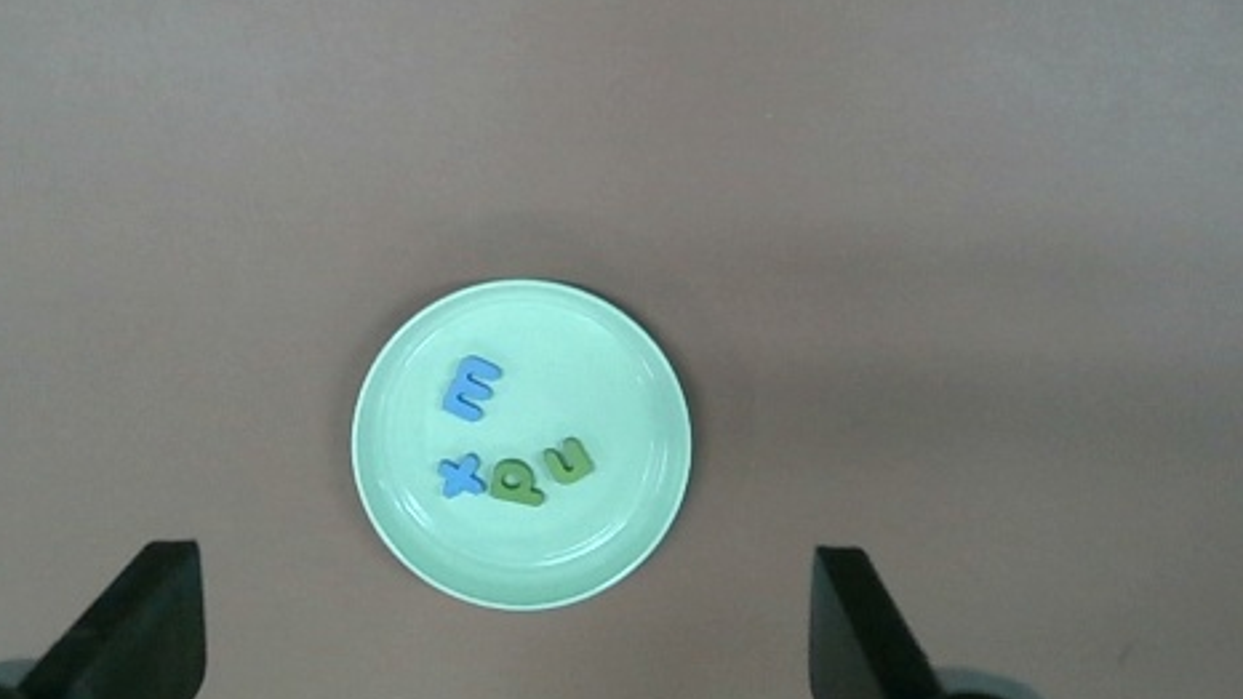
> how wide the green plate is?
I'd estimate 19.9 cm.
> If I'm looking through this camera, how far away is the green plate?
Estimated at 62.8 cm.
